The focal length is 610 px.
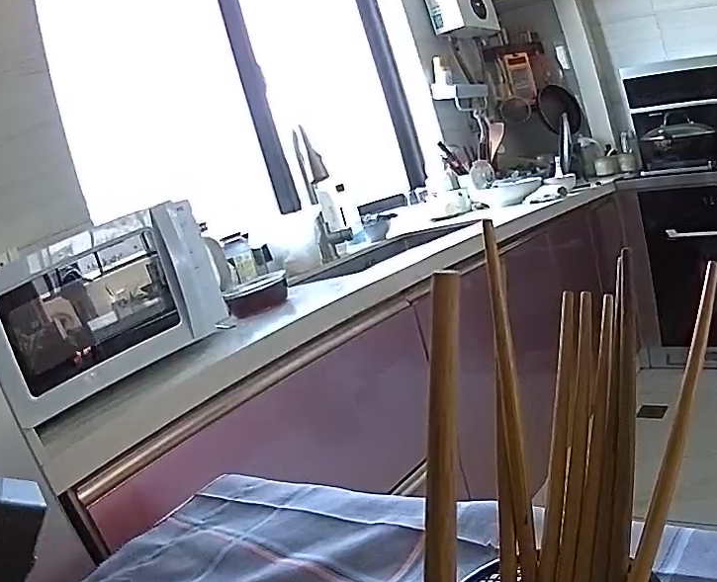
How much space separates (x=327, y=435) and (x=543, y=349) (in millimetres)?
860

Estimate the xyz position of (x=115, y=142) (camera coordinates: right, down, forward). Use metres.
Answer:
(-0.628, -0.419, 1.478)

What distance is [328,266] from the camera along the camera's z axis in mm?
1654

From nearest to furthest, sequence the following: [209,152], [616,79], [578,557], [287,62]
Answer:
[578,557], [209,152], [287,62], [616,79]

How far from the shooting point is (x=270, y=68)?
194.4cm

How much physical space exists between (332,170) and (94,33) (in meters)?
0.97

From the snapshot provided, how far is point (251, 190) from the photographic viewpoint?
1.82 m

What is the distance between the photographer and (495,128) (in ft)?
7.76

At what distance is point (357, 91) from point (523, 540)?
88.55 inches

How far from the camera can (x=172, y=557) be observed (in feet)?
1.55

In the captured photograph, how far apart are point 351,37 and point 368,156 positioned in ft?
1.69

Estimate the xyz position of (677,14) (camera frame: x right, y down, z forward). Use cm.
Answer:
(129.6, -132.9, 223.0)

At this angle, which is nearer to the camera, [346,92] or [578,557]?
[578,557]

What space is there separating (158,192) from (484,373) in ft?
3.18

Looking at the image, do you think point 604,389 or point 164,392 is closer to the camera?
point 604,389

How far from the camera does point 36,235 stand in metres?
1.19

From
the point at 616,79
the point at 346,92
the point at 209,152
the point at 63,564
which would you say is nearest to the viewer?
the point at 63,564

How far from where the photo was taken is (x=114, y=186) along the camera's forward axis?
1.47m

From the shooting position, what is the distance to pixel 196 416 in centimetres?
79.8

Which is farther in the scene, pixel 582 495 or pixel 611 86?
pixel 611 86

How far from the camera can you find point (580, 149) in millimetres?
2370

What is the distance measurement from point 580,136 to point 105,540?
8.051ft

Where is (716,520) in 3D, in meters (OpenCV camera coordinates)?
(0.902, 0.533, 1.256)
